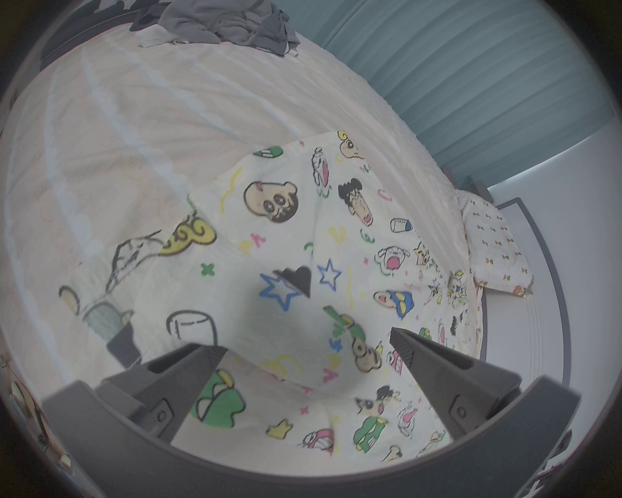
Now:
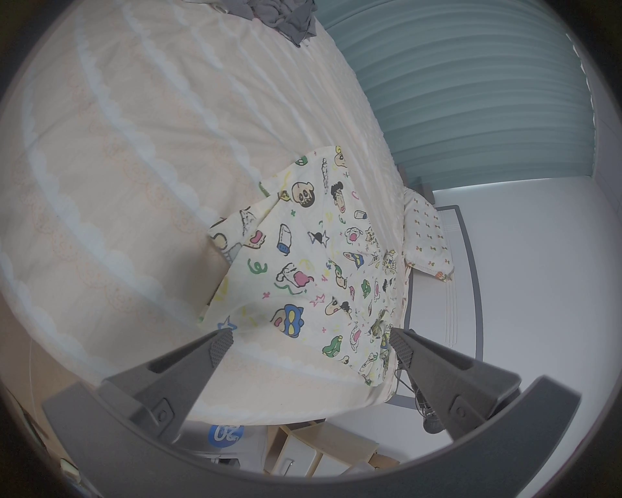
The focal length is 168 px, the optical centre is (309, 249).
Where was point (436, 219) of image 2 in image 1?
[500, 219]
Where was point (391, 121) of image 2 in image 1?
[420, 121]
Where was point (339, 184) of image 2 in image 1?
[354, 182]
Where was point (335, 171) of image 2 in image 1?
[343, 163]
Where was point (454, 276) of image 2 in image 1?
[535, 287]
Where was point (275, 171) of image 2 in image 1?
[216, 173]
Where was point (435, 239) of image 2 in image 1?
[506, 244]
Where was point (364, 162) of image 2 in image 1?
[396, 159]
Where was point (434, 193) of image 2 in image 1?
[490, 189]
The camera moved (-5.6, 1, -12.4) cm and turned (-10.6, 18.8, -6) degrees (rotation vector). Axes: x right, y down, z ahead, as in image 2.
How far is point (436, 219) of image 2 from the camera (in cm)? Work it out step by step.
Same point in image 1: (500, 219)
Lens distortion: too large to triangulate
Depth by eye: about 107.8 cm
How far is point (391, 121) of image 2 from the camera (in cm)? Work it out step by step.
Same point in image 1: (420, 121)
Lens distortion: too large to triangulate
Depth by eye: about 108.3 cm
